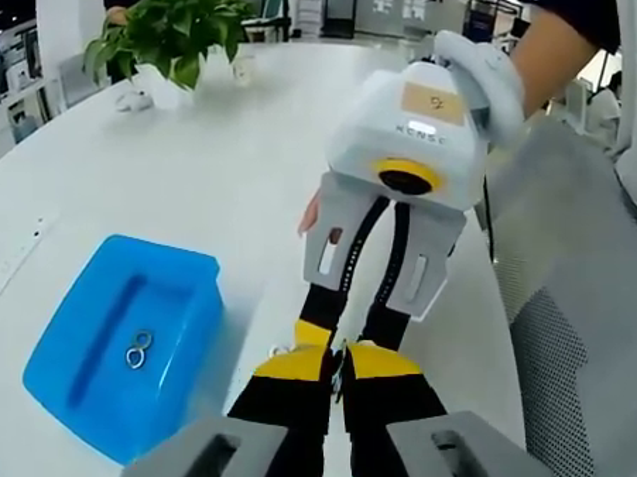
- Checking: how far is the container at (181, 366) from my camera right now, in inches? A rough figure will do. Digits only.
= 7
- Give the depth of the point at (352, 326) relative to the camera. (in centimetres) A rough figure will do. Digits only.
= 24
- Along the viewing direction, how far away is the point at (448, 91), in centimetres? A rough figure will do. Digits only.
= 10
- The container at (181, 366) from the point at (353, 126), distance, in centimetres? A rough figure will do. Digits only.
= 18
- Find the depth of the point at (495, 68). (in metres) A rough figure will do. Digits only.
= 0.10
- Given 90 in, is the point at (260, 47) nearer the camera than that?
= yes
